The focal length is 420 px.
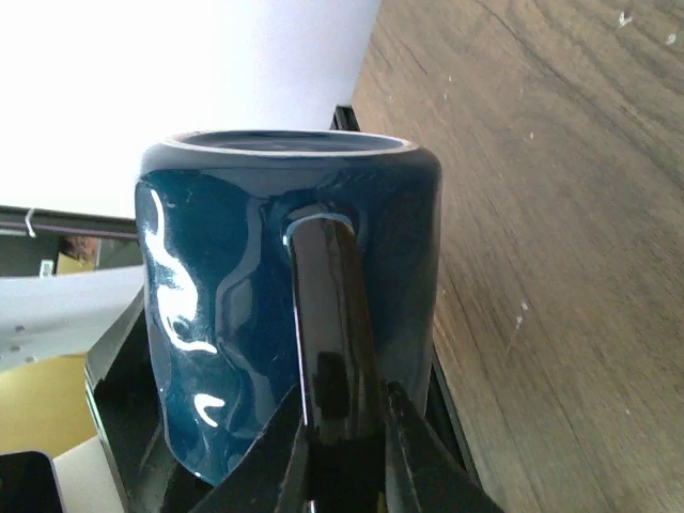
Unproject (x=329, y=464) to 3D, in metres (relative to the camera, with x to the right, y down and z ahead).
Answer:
(-0.002, 0.034, 0.067)

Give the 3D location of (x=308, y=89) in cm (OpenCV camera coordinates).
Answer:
(-4.6, -24.5, 60.9)

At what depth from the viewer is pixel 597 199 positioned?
0.601 ft

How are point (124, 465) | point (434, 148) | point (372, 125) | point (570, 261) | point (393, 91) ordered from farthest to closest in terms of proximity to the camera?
point (372, 125)
point (393, 91)
point (434, 148)
point (570, 261)
point (124, 465)

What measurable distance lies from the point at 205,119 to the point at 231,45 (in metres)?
0.117

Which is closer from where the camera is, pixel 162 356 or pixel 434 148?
pixel 162 356

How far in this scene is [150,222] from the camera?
0.307 ft

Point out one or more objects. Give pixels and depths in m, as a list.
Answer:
- handle (326,322): 0.072 m

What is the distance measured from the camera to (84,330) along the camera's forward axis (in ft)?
1.048

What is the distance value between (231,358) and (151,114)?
60.7 centimetres

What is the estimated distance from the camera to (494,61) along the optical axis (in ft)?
0.865

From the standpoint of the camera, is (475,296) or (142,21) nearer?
(475,296)

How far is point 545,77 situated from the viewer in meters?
0.220

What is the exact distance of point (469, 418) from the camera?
0.843 ft

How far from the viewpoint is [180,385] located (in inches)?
4.08

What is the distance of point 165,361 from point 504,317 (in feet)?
0.620

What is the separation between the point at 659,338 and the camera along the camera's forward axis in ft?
0.502
